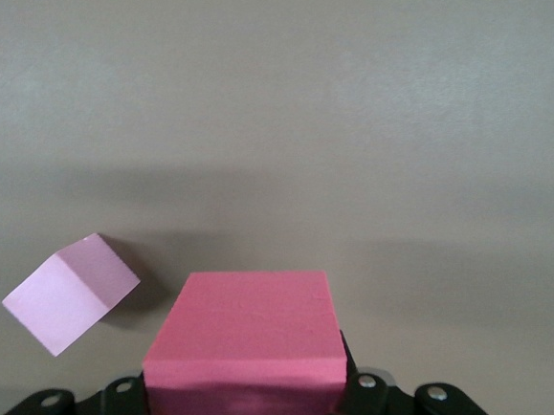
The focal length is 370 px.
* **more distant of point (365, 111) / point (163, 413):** point (365, 111)
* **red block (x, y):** (245, 322)
